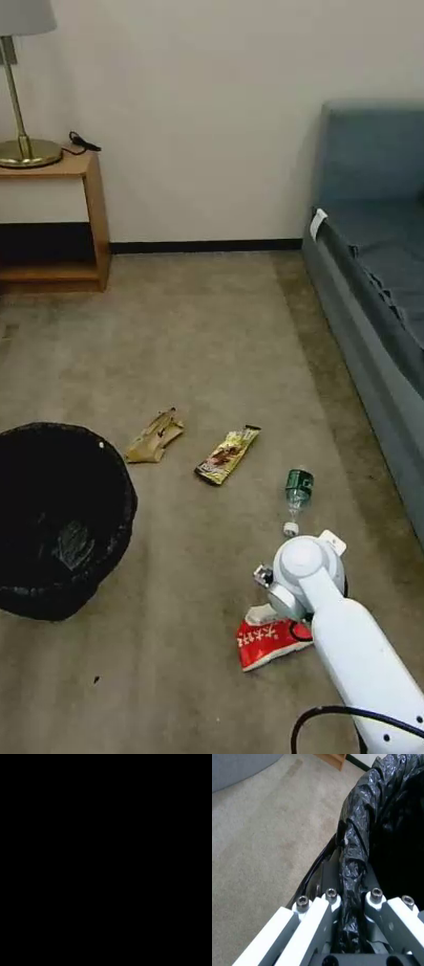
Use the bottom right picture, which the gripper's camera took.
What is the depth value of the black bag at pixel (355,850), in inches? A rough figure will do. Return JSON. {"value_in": 4}
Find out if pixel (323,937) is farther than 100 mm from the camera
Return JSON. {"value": false}
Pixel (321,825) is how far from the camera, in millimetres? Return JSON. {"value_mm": 711}
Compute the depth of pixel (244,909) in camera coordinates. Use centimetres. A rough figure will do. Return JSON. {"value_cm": 41}
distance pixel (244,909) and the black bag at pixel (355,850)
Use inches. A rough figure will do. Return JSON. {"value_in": 16}
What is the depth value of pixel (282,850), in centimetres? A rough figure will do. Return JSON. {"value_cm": 55}
